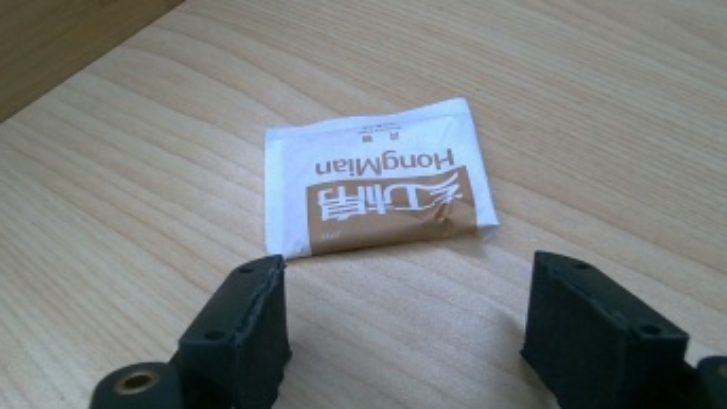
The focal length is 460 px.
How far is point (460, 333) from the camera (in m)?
0.109
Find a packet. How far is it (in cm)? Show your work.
Location: (376, 179)
Endpoints: (265, 193), (482, 163)
Apparent size = sqrt((482 - 265)**2 + (193 - 163)**2) = 219 px
Actual size ~ 6.0 cm
Distance = focal length * actual size / apparent size = 460 * 6.0 / 219 = 12.6 cm
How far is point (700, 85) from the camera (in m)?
0.154
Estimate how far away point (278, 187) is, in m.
0.127
